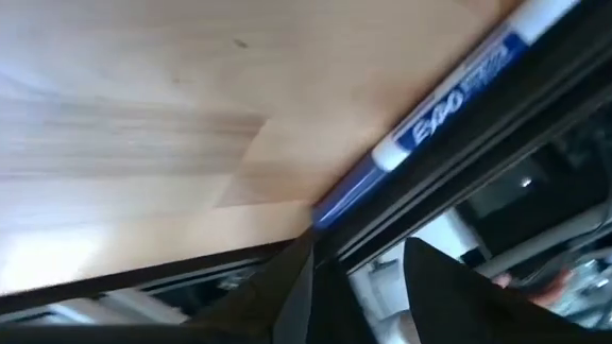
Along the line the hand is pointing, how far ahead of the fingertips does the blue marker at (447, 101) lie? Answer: 19 millimetres
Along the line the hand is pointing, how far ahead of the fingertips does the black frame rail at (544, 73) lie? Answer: 23 millimetres
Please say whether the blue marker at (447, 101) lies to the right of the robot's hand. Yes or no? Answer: Yes
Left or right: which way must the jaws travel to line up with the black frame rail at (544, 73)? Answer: Right
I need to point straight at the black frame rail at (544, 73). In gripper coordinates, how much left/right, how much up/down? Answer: Right by 59 millimetres and up by 53 millimetres
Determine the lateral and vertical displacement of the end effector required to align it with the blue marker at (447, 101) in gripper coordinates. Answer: Right by 27 millimetres and up by 44 millimetres
